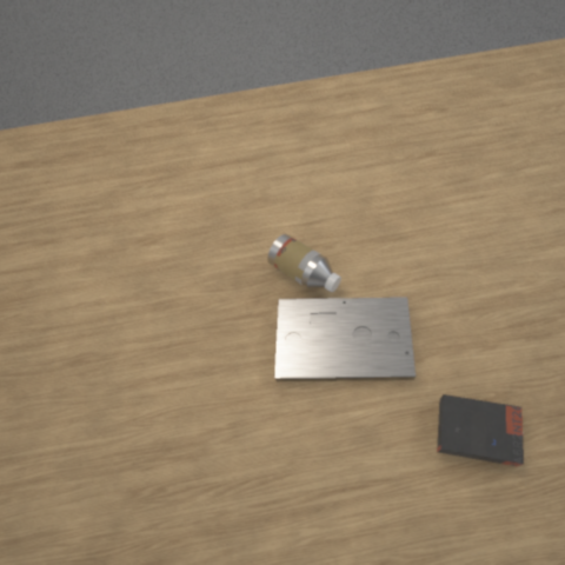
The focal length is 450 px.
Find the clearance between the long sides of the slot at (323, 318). 2.0 cm
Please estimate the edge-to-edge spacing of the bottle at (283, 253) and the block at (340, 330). 1.1 cm
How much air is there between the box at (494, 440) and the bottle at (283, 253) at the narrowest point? 24.0 cm
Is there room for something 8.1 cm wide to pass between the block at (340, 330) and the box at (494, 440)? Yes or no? no
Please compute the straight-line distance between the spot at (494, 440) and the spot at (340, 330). 27.5 cm
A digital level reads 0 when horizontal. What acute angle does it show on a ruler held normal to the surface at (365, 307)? 90 deg
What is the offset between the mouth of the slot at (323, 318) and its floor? 0.5 cm
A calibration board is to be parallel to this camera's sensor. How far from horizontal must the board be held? 30 deg
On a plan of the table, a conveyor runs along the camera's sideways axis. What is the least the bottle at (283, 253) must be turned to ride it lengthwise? 38 deg
